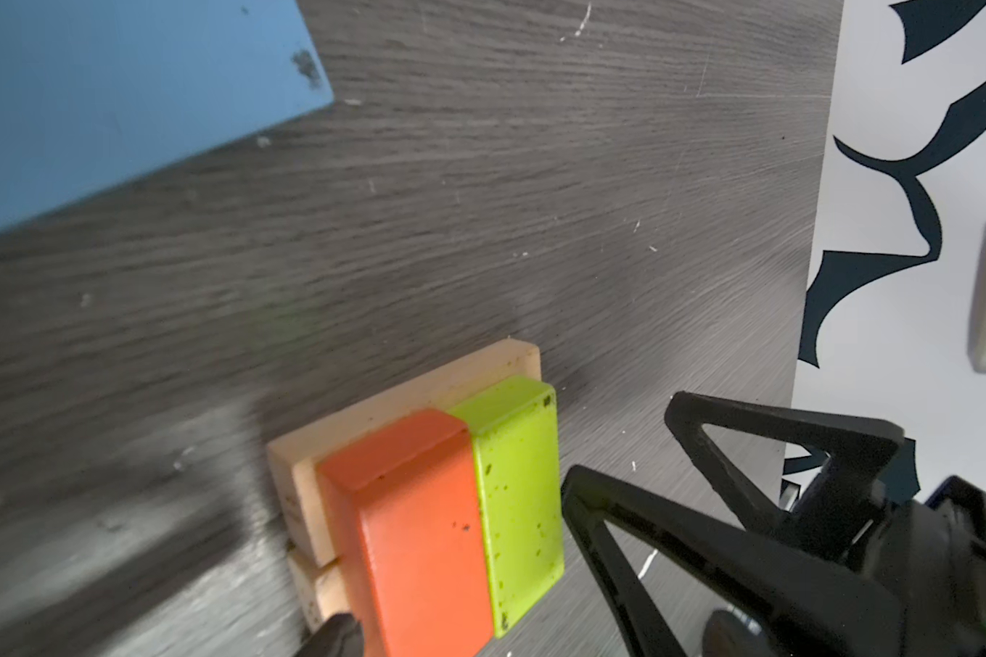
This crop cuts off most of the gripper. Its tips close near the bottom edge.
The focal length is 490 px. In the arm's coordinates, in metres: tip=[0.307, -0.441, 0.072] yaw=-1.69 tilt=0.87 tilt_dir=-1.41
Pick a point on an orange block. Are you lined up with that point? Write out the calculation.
Orange block: pixel (400, 494)
Where the gripper would land if lowered straight down: (442, 588)
Gap right in the image ≈ -0.009 m
Gap up in the image ≈ 0.025 m
Image right, in the arm's axes = (cos(yaw), sin(yaw)) = (cos(-1.69), sin(-1.69)) = (-0.119, -0.993)
Image up, in the arm's axes = (-sin(yaw), cos(yaw)) = (0.993, -0.119)
Move = gap right * image right + gap up * image up = -0.009 * (-0.119, -0.993) + 0.025 * (0.993, -0.119) = (0.026, 0.006) m
New position = tip + move = (0.307, -0.441) + (0.026, 0.006) = (0.333, -0.435) m
Length of the move = sqrt(0.026^2 + 0.006^2) = 0.027 m
Lined up (within 0.02 m)? 0.027 >= 0.02, so no
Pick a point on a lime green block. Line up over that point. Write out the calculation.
Lime green block: pixel (511, 415)
Where the gripper would land if lowered straight down: (442, 588)
Gap right in the image ≈ 0.022 m
Gap up in the image ≈ 0.033 m
Image right, in the arm's axes = (cos(yaw), sin(yaw)) = (cos(-1.69), sin(-1.69)) = (-0.119, -0.993)
Image up, in the arm's axes = (-sin(yaw), cos(yaw)) = (0.993, -0.119)
Move = gap right * image right + gap up * image up = 0.022 * (-0.119, -0.993) + 0.033 * (0.993, -0.119) = (0.030, -0.026) m
New position = tip + move = (0.307, -0.441) + (0.030, -0.026) = (0.337, -0.467) m
Length of the move = sqrt(0.030^2 + (-0.026)^2) = 0.040 m
Lined up before moving (within 0.02 m)? 0.040 >= 0.02, so no
